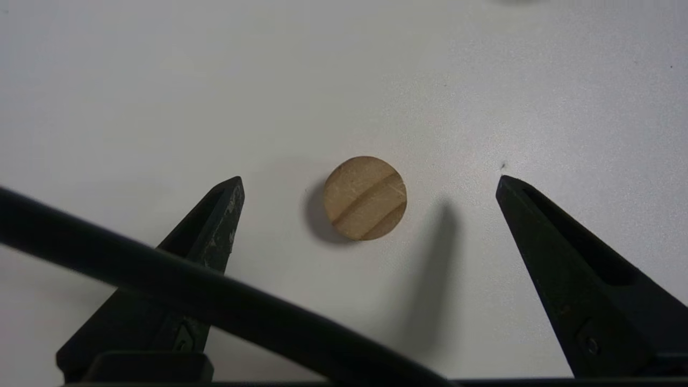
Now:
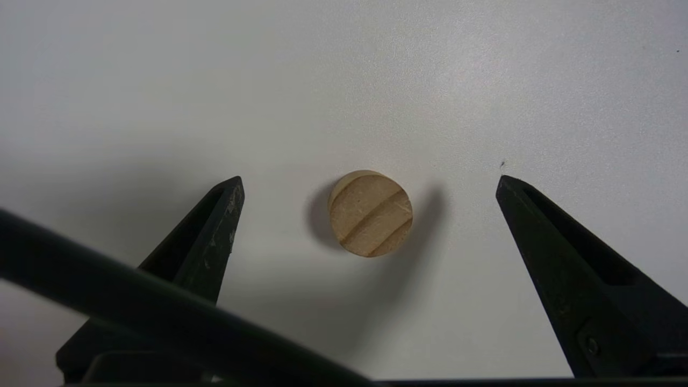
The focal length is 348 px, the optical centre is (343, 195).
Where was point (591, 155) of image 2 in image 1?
[596, 161]
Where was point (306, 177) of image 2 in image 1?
[306, 171]
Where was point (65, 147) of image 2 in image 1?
[91, 134]
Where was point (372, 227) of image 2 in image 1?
[365, 208]
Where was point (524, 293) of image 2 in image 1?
[539, 309]
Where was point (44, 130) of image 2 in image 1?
[77, 119]
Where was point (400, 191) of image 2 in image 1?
[394, 174]
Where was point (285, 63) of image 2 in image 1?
[293, 68]
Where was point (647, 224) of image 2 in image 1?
[672, 237]
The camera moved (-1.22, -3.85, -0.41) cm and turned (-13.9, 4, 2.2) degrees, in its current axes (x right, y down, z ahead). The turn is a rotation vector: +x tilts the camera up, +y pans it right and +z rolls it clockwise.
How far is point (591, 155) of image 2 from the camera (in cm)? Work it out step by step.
In image 1: (596, 161)
Lens distortion: small
Without the rotation = (596, 161) rotated by (13.9, -4, -2.2) degrees = (570, 66)
Parallax in y = 66 - 155 = -89 px
Pixels from centre = 66 - 195 = -129 px
Depth = (focal length * move down - pixels from centre * move ahead) / parallax = (348 * (-3.85) - (-129) * (-0.41)) / (-89) = (-1339.8 - 52.89) / (-89) = -1392.69 / (-89) = 15.6 cm
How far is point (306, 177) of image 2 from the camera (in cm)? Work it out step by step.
In image 1: (306, 171)
Lens distortion: small
Without the rotation = (306, 171) rotated by (13.9, -4, -2.2) degrees = (276, 84)
Parallax in y = 84 - 177 = -93 px
Pixels from centre = 84 - 195 = -111 px
Depth = (focal length * move down - pixels from centre * move ahead) / parallax = (348 * (-3.85) - (-111) * (-0.41)) / (-93) = (-1339.8 - 45.51) / (-93) = -1385.31 / (-93) = 14.9 cm
